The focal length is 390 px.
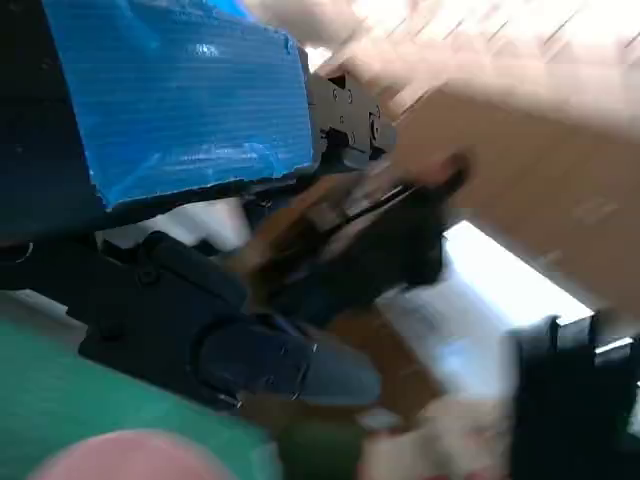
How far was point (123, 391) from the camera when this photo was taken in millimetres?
442

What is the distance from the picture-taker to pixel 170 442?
0.318m

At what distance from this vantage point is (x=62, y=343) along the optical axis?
1.396ft

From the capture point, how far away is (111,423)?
0.399 meters

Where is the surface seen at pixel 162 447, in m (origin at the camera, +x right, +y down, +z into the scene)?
(-0.126, 0.165, 0.313)

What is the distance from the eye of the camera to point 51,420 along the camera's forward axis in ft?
1.159

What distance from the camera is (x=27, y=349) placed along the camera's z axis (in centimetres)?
38.7

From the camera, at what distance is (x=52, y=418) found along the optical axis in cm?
35.6

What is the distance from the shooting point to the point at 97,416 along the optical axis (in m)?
0.393

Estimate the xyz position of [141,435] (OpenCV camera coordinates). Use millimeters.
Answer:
(-134, 146, 294)

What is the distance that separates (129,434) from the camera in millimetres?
285

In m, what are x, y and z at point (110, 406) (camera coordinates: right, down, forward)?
(-0.222, 0.174, 0.414)
